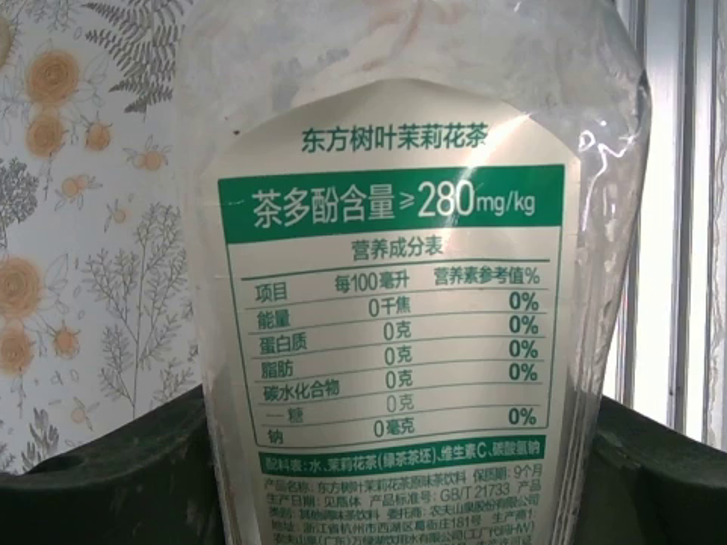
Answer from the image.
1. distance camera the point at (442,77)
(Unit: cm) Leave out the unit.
6.7
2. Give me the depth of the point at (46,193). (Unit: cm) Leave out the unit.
41.2
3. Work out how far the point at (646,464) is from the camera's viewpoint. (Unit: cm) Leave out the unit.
7.2
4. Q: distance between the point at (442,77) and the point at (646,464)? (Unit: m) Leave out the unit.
0.053
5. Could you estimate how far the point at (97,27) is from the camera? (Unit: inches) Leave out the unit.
16.5
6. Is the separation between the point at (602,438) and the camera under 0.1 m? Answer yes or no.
yes
